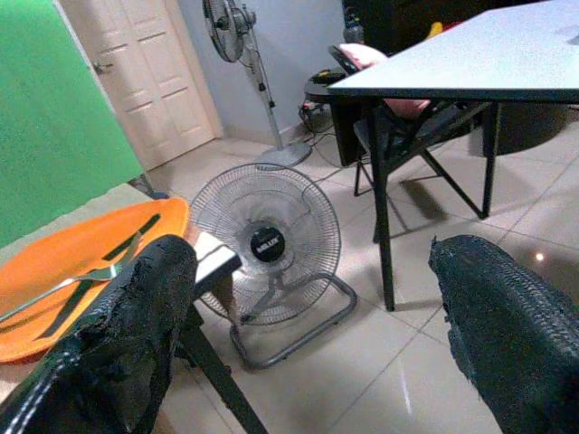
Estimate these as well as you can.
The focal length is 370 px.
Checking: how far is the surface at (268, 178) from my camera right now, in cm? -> Its depth is about 100.0 cm.
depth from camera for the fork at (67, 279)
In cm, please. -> Looks like 37.3 cm.
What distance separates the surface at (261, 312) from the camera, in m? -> It's 0.981 m away.
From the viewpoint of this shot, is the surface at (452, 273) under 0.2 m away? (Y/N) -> Y.
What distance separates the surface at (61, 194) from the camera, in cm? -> 54.9 cm from the camera.
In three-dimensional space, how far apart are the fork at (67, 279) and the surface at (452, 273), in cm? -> Roughly 39.3 cm in a straight line.
